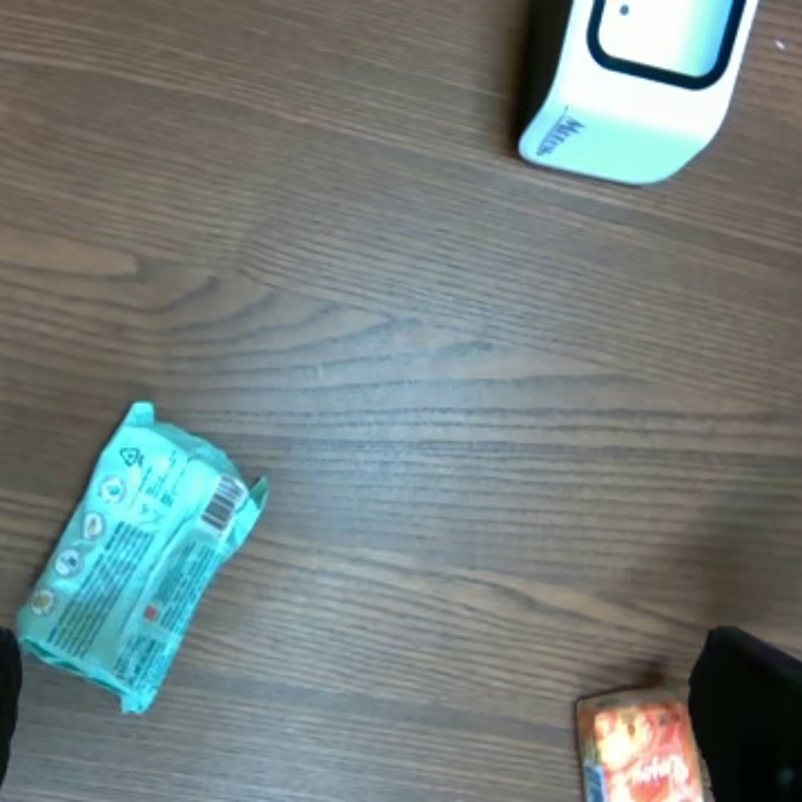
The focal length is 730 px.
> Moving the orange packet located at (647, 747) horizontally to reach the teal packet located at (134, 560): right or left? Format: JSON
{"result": "left"}
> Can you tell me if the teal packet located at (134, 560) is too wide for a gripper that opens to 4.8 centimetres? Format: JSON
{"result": true}
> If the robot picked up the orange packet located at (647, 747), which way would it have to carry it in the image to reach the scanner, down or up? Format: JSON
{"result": "up"}
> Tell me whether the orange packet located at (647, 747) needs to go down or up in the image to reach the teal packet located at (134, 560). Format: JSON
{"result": "up"}
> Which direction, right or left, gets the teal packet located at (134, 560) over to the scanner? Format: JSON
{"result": "right"}
